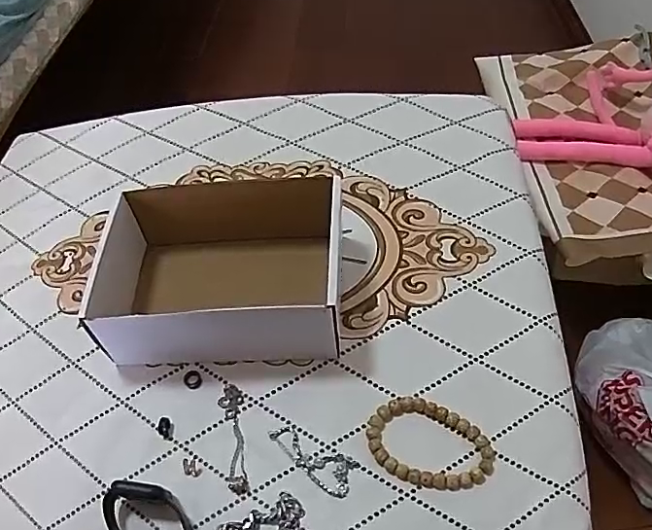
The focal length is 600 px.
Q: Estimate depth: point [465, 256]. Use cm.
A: Somewhere near 48.1 centimetres.
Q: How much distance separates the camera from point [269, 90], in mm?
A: The depth is 1357 millimetres.
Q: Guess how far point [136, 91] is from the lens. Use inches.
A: Looks like 55.5 inches.
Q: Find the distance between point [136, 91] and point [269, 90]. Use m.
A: That's roughly 0.346 metres.
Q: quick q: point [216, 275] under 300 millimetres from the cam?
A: No.
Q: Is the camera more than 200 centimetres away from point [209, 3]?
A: No.
